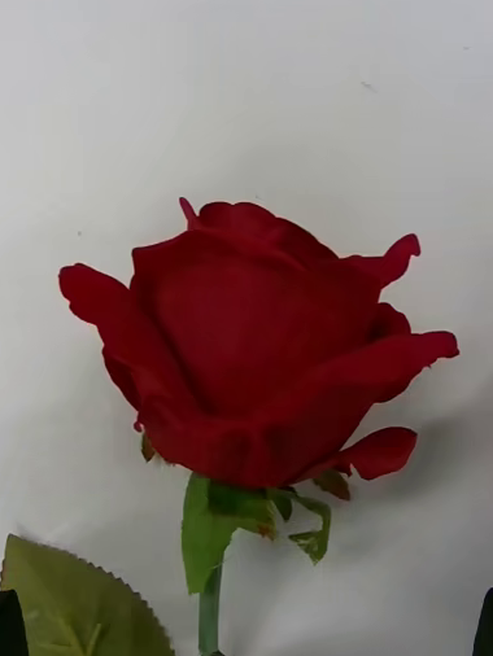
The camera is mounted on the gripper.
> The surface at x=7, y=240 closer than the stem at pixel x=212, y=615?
No.
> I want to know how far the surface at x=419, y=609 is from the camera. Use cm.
Roughly 15 cm.
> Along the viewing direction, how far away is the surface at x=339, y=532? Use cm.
Roughly 15 cm.
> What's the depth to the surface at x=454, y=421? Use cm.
Roughly 16 cm.
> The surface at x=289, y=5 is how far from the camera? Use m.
Roughly 0.19 m.
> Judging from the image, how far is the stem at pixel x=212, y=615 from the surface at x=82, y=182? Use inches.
Roughly 6 in.
